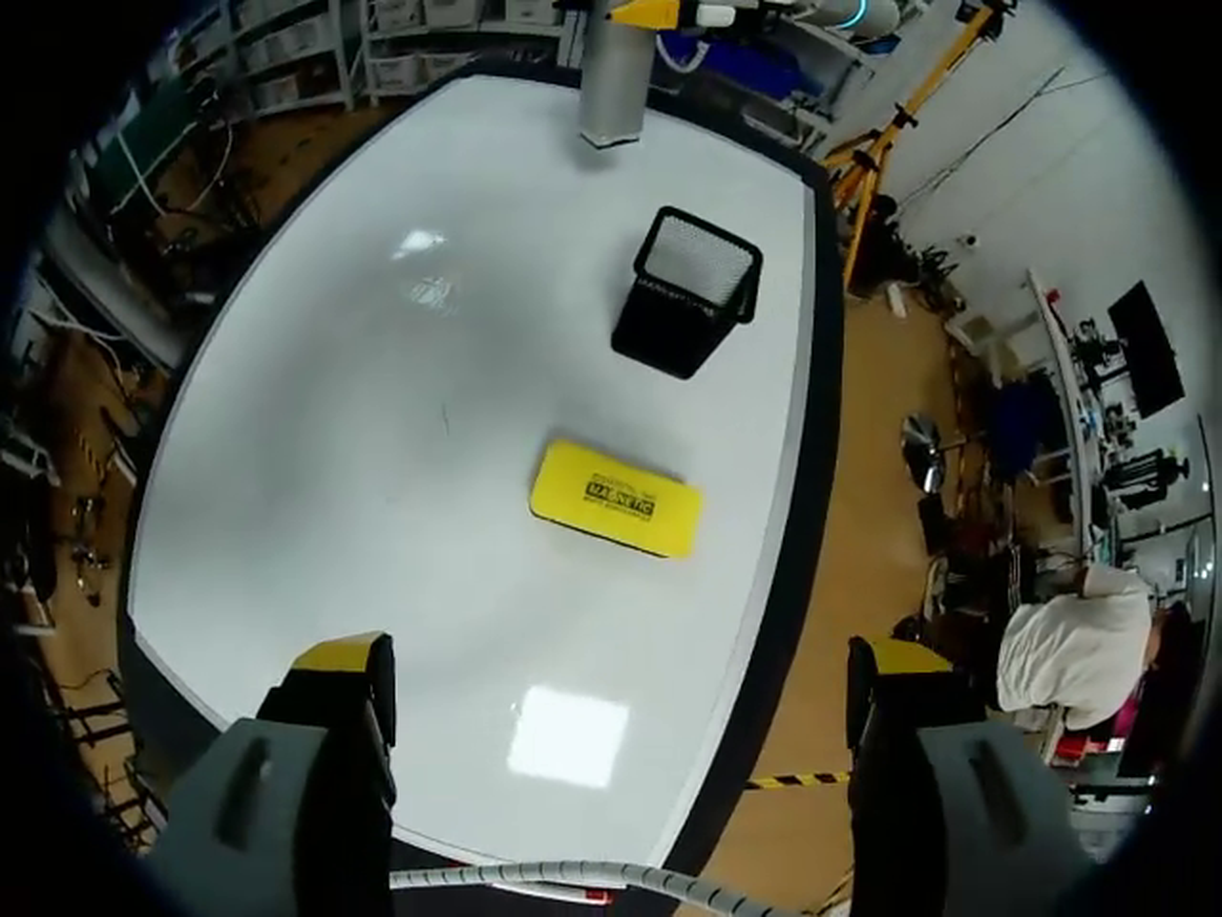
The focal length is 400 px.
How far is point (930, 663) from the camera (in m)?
0.062
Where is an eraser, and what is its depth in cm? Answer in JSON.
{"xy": [611, 497], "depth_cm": 25.6}
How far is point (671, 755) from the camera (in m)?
0.249
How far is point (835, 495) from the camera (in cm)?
127.1
